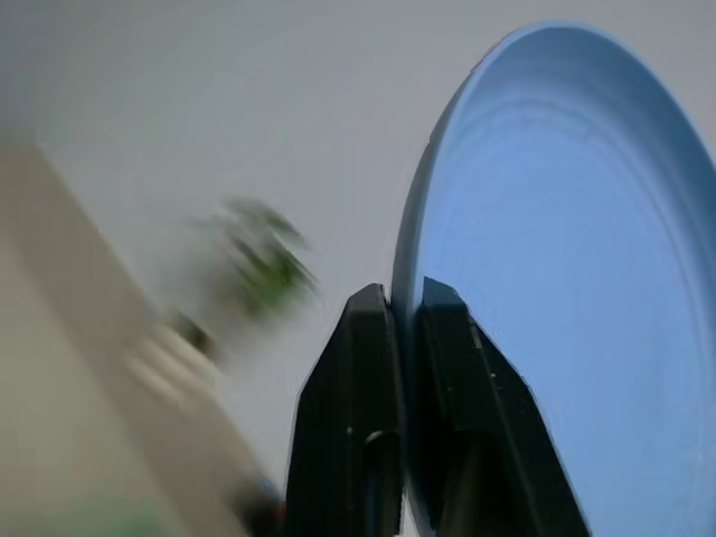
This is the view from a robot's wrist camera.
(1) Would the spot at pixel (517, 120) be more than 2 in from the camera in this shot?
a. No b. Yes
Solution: b
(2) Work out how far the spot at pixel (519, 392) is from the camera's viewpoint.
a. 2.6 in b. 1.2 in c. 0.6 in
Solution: a
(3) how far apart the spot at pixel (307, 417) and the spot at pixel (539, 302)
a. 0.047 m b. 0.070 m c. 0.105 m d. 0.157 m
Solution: c
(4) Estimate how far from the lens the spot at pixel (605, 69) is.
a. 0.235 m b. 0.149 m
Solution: b
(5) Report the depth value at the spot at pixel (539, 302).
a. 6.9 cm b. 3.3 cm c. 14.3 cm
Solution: c
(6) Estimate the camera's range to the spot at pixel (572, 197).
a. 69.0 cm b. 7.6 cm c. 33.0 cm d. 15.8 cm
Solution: d
